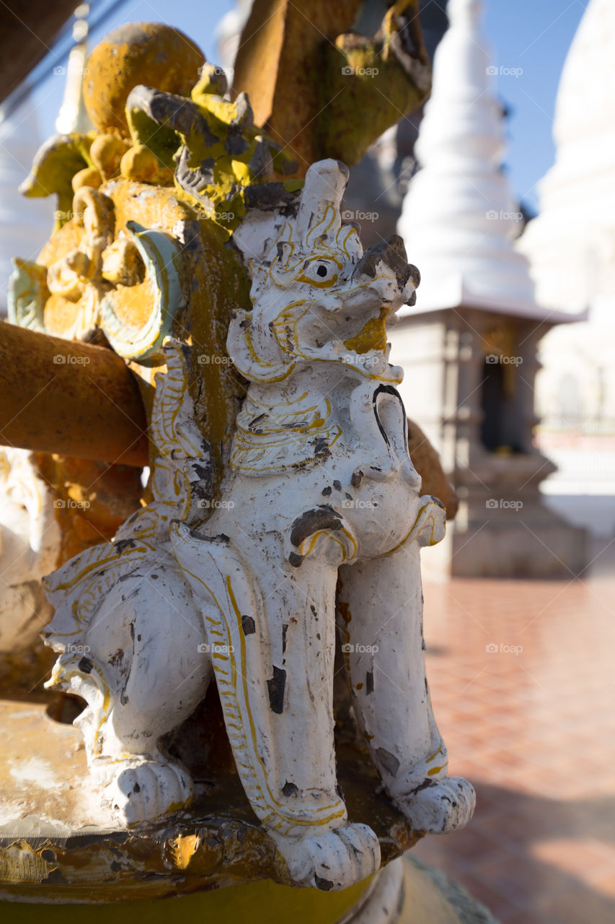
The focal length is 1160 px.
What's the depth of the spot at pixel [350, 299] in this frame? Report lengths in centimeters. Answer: About 69.1 centimeters.
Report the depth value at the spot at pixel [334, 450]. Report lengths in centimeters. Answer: About 68.6 centimeters.
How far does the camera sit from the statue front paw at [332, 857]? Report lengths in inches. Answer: About 25.3 inches.
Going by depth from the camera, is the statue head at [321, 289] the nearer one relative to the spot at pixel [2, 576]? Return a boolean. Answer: True
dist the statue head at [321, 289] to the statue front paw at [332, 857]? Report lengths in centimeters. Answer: About 32.8 centimeters.
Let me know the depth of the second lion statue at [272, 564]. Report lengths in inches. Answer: About 26.6 inches.
